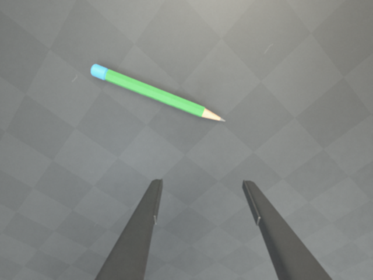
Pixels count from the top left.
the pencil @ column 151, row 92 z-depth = 13 cm
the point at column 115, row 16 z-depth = 12 cm
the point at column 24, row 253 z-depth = 22 cm
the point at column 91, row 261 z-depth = 22 cm
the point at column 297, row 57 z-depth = 13 cm
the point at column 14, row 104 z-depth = 14 cm
